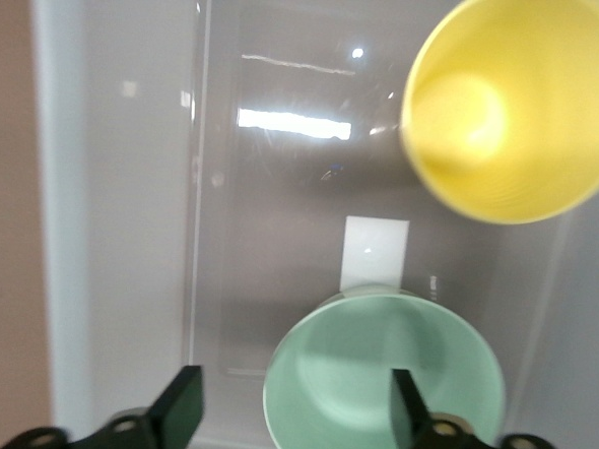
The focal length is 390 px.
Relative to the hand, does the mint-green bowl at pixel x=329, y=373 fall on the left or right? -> right
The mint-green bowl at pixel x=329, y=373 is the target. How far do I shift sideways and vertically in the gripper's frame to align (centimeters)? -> 1.5 right, 2.4 down
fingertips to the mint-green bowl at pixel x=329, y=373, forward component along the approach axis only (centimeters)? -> 8.2
